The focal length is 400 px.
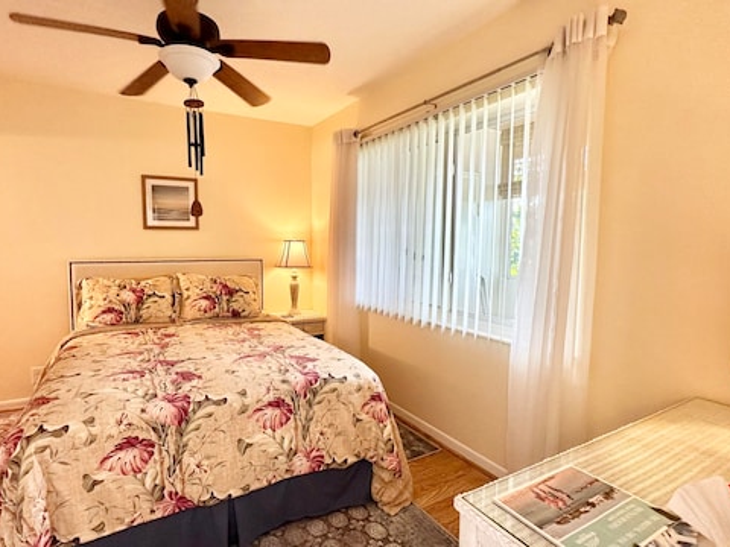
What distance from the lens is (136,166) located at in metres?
3.09

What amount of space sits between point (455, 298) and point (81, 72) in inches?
116

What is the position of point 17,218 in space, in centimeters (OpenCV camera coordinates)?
(-261, -42, 270)

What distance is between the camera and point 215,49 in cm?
164

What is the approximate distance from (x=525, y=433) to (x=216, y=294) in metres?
2.23

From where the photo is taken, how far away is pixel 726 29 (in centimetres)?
146

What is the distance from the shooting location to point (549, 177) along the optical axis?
1834 mm

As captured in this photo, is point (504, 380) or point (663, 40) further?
point (504, 380)

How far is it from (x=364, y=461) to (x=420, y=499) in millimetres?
383

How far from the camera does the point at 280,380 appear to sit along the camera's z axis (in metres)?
1.73

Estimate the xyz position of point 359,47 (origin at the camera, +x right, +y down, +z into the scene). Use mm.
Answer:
(-47, -1388, 2438)

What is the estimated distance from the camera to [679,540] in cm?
80

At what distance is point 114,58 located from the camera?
2402mm

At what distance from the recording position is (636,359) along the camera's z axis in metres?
1.72

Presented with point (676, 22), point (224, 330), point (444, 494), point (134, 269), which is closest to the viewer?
point (676, 22)

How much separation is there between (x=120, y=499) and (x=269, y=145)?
3.16 m

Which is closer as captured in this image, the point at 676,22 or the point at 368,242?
the point at 676,22

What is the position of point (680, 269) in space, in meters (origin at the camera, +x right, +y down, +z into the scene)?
(1.15, -0.01, 1.59)

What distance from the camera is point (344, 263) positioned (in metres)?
3.31

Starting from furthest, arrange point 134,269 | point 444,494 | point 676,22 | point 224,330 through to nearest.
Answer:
point 134,269
point 224,330
point 444,494
point 676,22

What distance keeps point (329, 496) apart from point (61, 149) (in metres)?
3.11

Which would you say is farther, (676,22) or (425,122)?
(425,122)

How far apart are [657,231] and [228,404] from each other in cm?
181
